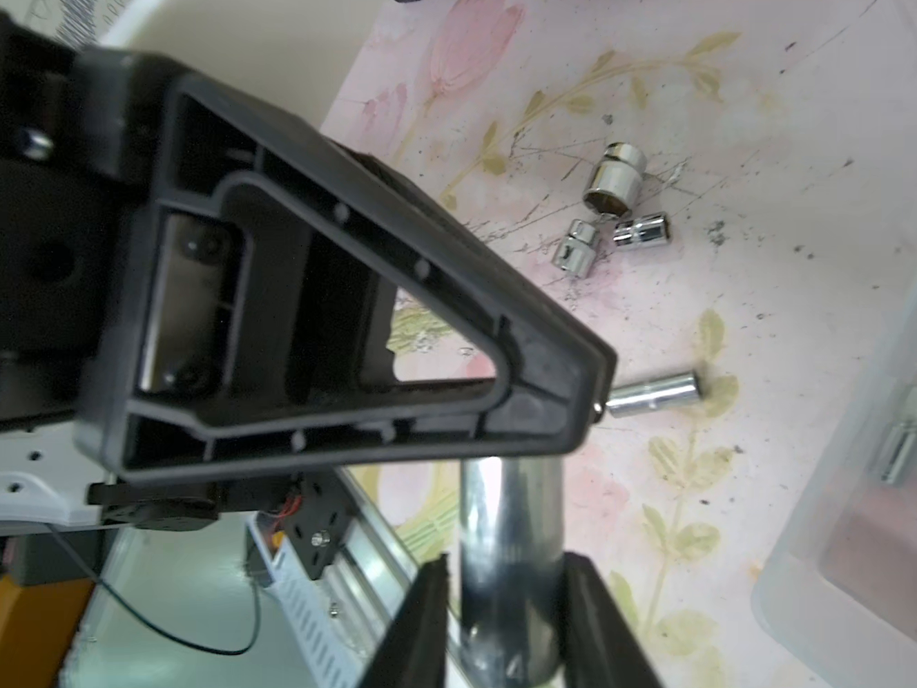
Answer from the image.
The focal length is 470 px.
Up or down in my own frame, to aim at the long chrome socket at column 508, row 532?
=> up
Which way is the storage box at column 884, row 414 from the gripper, left or right?
=> right
How far ahead, along the approach direction, is the storage box at column 884, row 414 from the gripper fingers (mm)? Roughly is fine.
=> 95
sideways move needed to align with the long chrome socket at column 508, row 532 (mm)? Roughly is fine.
=> right by 1
